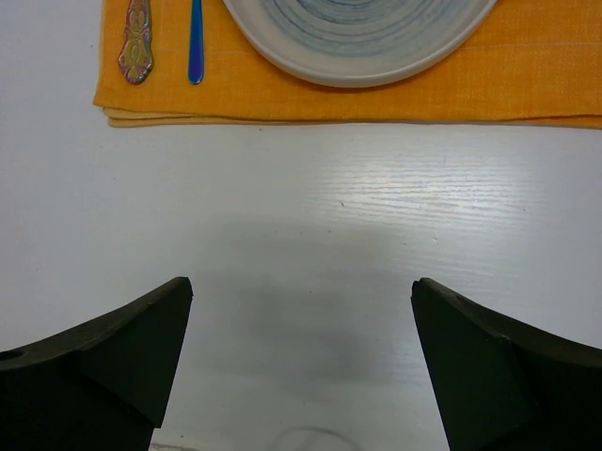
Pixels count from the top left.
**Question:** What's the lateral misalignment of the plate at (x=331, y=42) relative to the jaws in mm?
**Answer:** Probably 20 mm right.

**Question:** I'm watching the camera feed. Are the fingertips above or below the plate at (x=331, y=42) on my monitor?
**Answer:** The fingertips appear below the plate at (x=331, y=42) in the picture.

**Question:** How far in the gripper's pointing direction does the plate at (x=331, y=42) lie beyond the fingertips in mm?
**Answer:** The plate at (x=331, y=42): 163 mm.

